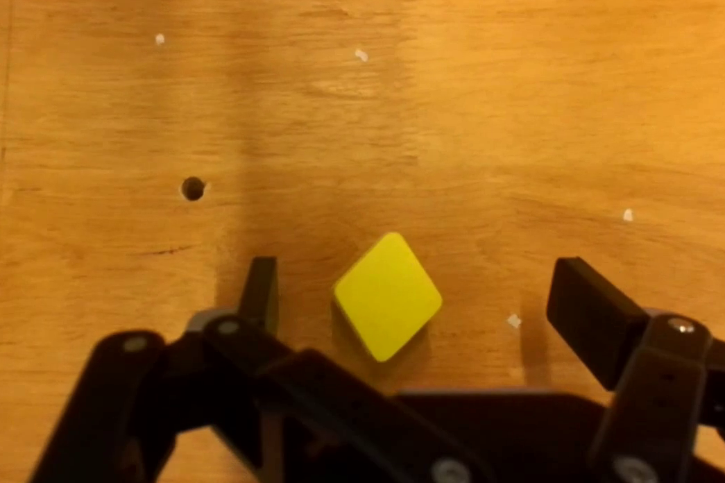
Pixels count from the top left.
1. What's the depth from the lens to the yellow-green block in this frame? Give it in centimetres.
Approx. 17.9 cm
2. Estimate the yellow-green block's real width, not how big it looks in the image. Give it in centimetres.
Approx. 3.2 cm
